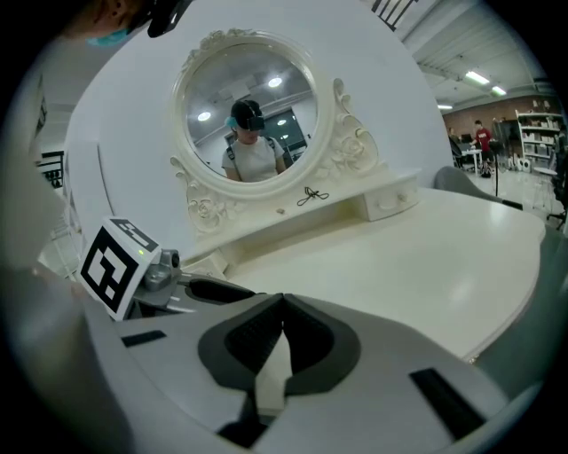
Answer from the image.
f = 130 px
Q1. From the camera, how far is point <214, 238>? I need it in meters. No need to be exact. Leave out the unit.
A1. 0.39

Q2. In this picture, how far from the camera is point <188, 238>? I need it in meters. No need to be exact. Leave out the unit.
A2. 0.50

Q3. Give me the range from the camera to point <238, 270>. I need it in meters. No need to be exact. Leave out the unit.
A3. 0.33

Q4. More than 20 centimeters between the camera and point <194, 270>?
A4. Yes.

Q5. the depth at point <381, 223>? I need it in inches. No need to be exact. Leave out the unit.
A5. 11

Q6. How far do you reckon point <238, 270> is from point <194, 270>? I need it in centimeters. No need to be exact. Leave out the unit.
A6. 11

